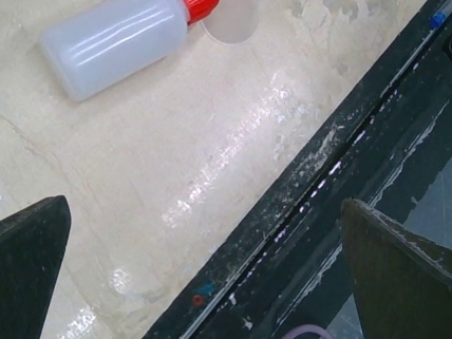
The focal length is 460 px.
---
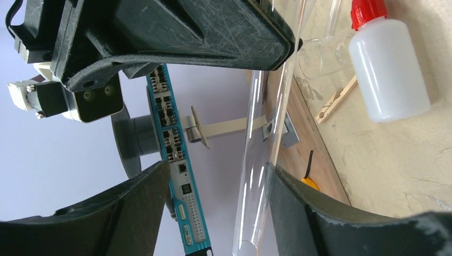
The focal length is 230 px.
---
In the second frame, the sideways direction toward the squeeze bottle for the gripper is right.
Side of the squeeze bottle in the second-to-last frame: left.
